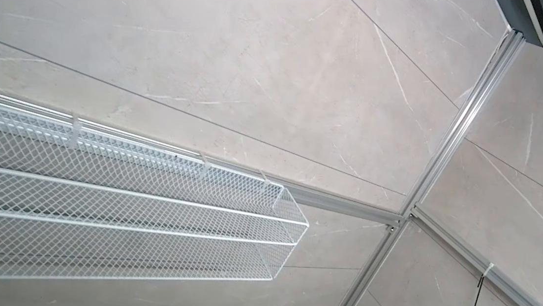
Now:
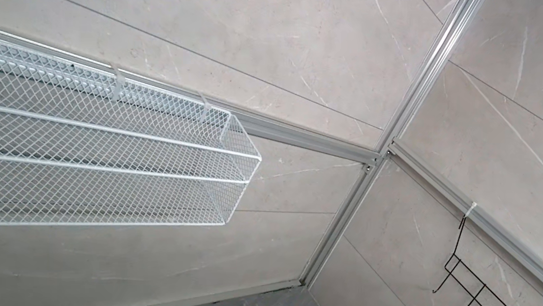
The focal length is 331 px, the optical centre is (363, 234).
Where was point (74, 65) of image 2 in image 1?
[176, 156]
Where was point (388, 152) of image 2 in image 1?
[410, 215]
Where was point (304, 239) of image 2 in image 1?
[331, 293]
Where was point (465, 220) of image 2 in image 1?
[483, 279]
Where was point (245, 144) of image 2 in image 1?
[294, 212]
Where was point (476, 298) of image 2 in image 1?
out of view
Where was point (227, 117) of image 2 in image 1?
[280, 189]
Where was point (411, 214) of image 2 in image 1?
[432, 272]
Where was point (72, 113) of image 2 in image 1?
[166, 189]
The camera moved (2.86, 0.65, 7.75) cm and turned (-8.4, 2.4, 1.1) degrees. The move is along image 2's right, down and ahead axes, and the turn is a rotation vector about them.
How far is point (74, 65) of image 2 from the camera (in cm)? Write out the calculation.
Same point in image 1: (176, 156)
Lens distortion: small, but non-square pixels can throw off triangulation
Depth by eye ~ 36.5 cm
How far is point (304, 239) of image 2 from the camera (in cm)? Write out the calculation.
Same point in image 1: (331, 293)
Lens distortion: small
With the camera's turn undone = (331, 293) rotated by (8.4, -2.4, -1.1) degrees = (318, 245)
Disparity in x = 318 - 304 = 14 px
Pixels from centre = 318 - 363 = -45 px
Depth = (focal length * move right - pixels from centre * move ahead) / disparity = (331 * 2.86 - (-45) * 7.75) / 14 = (946.66 - (-348.75)) / 14 = 1295.41 / 14 = 92.5 cm
